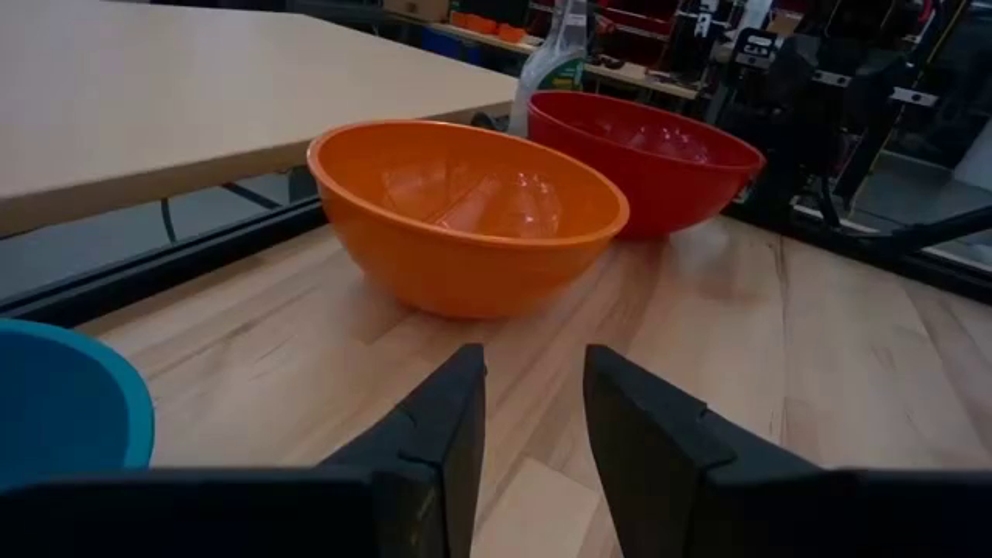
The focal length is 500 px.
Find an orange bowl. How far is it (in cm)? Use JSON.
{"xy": [473, 216], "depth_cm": 42.4}
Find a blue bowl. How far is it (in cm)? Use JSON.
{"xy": [78, 413], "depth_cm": 18.9}
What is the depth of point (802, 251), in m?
0.627
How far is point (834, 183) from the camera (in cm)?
67.0
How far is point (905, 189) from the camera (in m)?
4.121
